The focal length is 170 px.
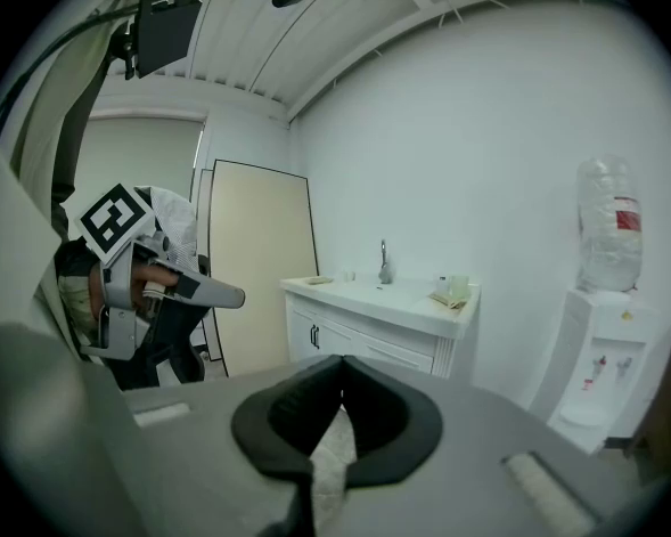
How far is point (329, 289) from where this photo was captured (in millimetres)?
855

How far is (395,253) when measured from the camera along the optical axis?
3.185 feet

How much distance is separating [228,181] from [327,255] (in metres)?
0.980

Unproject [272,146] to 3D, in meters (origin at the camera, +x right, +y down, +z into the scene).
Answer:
(-0.749, -1.435, 1.733)

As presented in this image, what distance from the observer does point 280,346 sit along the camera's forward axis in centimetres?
120.0

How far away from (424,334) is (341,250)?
0.965 m

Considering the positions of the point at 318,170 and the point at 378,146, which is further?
the point at 318,170

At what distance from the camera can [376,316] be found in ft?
1.626

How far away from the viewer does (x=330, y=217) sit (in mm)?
1380

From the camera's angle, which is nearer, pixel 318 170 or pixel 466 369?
pixel 466 369

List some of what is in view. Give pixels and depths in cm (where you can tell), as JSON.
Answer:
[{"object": "cabinet", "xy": [365, 339], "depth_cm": 59.1}, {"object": "water dispenser", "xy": [598, 357]}]

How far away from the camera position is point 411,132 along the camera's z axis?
809 millimetres

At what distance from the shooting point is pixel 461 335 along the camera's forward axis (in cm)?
32.3

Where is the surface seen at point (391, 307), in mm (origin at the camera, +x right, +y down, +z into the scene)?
(157, 110, 464)

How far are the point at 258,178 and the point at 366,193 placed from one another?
90.3 centimetres

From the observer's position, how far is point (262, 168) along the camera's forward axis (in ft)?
4.304

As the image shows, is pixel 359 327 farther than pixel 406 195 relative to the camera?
No

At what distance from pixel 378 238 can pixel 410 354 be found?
74.3 cm
